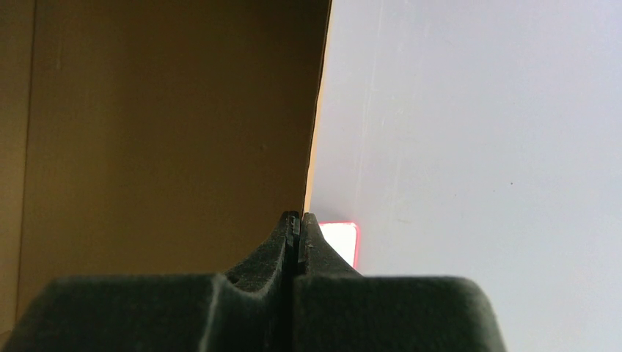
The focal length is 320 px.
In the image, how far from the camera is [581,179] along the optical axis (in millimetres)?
509

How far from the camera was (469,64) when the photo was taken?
527 millimetres

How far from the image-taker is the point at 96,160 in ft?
0.63

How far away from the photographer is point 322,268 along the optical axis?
8.1cm

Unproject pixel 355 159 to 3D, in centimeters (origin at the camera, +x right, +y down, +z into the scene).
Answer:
(7.6, -3.3, 57.4)

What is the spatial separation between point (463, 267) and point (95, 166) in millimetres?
571

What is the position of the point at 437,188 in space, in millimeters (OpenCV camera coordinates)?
(219, 18, 557)

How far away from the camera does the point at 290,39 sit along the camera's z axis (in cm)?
17.5

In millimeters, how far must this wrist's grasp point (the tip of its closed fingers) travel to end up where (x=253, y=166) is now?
52

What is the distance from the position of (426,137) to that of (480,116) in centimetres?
9.2

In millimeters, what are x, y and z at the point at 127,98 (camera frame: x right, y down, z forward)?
(-110, -47, 186)

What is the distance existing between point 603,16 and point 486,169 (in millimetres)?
280

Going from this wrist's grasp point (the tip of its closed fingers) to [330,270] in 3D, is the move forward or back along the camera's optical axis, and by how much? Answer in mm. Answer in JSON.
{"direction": "back", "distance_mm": 70}

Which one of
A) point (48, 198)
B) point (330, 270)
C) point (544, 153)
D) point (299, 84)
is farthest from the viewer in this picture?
point (544, 153)

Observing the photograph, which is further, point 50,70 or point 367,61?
point 367,61

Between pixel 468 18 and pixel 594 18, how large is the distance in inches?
7.09

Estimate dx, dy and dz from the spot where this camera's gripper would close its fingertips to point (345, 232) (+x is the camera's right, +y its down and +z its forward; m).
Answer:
(0.063, 0.077, 0.413)

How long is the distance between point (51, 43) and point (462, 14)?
1.831ft

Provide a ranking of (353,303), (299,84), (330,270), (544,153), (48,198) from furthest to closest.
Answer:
(544,153)
(48,198)
(299,84)
(330,270)
(353,303)

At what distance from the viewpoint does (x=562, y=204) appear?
518 millimetres

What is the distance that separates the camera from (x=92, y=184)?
0.641 ft

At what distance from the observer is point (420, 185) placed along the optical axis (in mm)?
563

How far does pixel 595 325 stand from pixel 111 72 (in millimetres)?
759

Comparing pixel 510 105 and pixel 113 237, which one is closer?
pixel 113 237

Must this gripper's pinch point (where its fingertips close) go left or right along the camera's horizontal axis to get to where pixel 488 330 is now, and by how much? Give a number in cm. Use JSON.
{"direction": "right", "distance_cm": 2.2}

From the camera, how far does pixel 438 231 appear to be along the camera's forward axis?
56.6cm

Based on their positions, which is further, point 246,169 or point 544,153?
point 544,153
